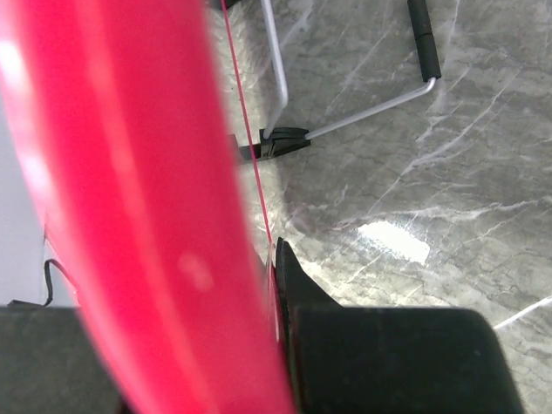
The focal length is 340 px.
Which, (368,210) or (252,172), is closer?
(368,210)

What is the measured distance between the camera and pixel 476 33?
193mm

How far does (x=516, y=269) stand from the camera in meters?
0.19

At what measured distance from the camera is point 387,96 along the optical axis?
0.23 m

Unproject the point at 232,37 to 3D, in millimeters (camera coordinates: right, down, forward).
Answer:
(-41, -159, 319)

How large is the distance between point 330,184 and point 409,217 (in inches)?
2.57

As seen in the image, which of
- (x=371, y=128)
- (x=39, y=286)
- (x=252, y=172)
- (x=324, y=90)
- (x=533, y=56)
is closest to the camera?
(x=533, y=56)

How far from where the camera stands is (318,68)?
26.3 cm

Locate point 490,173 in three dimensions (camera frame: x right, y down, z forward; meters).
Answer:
(0.125, -0.020, 0.196)

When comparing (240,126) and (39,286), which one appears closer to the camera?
(240,126)

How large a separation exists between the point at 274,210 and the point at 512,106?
0.622 feet

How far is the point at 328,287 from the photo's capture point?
27.8 centimetres

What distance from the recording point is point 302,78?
0.27 metres

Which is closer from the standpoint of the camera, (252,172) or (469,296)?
(469,296)

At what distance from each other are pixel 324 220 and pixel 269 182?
0.213 ft

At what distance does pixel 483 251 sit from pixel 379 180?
7.8 cm

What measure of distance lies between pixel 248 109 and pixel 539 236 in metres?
0.24

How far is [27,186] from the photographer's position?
658mm

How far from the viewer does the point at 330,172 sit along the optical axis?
266 mm

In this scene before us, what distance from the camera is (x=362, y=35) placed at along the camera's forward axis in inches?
9.36

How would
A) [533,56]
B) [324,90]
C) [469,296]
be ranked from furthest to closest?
1. [324,90]
2. [469,296]
3. [533,56]

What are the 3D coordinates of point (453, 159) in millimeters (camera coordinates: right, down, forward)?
(109, -30, 208)

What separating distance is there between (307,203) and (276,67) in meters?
0.12
